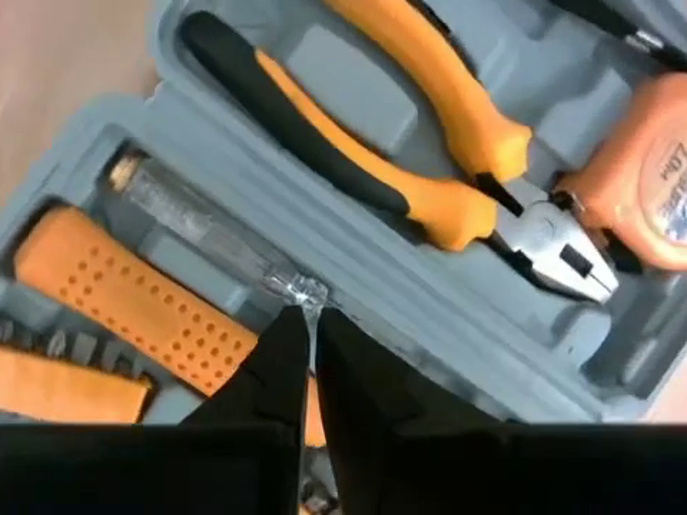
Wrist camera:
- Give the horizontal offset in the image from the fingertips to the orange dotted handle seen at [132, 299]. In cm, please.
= left by 5.2
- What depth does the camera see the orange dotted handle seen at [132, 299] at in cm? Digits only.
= 13.0
